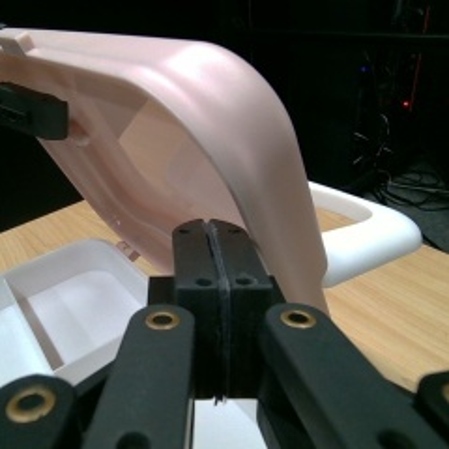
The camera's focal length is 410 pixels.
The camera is 303 millimeters above the tabletop.
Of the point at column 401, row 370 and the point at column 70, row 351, the point at column 401, row 370 is lower.
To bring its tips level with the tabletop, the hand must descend 237 millimeters.
